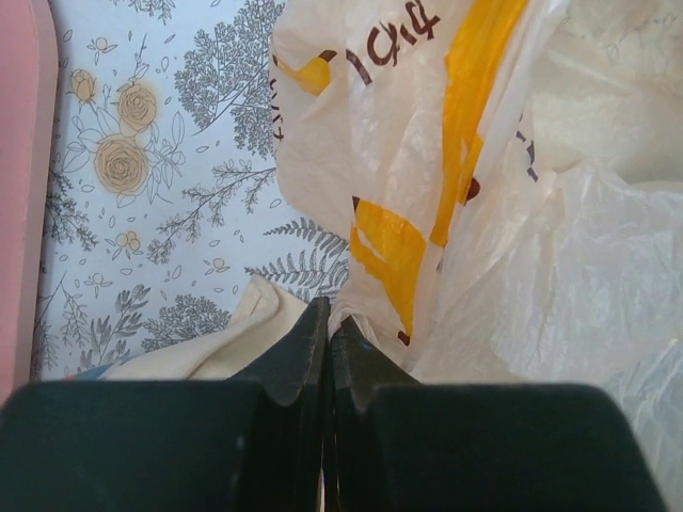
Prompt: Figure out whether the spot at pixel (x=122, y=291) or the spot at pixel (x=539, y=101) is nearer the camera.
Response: the spot at pixel (x=539, y=101)

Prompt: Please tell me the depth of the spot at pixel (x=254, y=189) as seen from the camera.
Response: 27.4 centimetres

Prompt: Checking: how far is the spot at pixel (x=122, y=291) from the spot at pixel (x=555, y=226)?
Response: 29.7 centimetres

